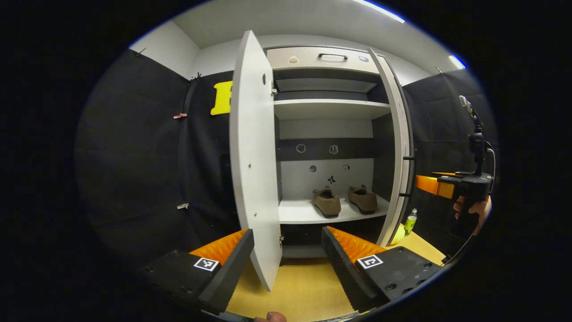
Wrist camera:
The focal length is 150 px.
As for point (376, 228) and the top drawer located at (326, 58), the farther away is point (376, 228).
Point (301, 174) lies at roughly 720 mm from the camera.
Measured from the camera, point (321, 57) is 379 mm away.
